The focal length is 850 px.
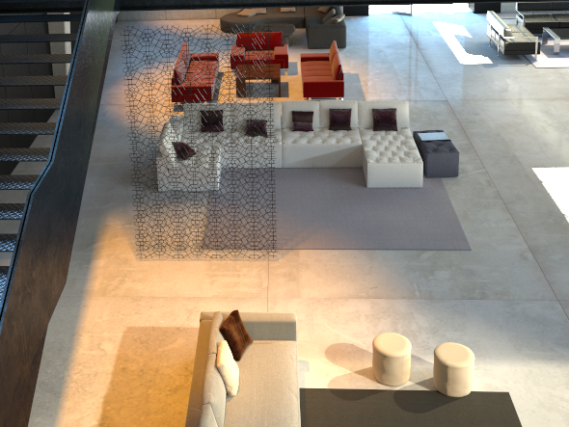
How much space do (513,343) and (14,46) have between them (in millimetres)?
9109

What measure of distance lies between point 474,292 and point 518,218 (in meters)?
2.15

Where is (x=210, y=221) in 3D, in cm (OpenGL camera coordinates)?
(-108, -11, -1263)

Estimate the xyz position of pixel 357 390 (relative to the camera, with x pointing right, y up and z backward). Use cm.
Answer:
(73, -179, -943)

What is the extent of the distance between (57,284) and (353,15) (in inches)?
670

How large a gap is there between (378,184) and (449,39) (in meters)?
8.60

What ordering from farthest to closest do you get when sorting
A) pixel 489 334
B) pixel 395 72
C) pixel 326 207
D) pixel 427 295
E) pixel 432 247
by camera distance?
pixel 395 72, pixel 326 207, pixel 432 247, pixel 427 295, pixel 489 334

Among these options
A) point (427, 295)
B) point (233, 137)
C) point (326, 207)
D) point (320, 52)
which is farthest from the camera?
point (320, 52)

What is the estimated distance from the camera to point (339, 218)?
12.7 metres

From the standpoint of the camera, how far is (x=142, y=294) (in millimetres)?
10972

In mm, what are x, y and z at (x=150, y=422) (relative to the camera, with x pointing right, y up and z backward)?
(-1354, -2057, -8973)

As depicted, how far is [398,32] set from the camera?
21448mm

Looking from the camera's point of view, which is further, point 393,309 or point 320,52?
point 320,52

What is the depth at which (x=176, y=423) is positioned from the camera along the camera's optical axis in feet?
29.4

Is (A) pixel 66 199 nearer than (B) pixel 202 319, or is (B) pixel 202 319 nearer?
(A) pixel 66 199

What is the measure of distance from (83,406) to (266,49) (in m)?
11.3

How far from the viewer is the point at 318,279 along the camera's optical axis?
11307 mm

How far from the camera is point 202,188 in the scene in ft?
44.1

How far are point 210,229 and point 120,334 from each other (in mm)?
2615

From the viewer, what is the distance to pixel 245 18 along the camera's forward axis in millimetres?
21700

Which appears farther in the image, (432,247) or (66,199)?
(432,247)

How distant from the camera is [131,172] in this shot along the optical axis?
46.4 feet

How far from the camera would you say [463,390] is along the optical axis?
9337 millimetres
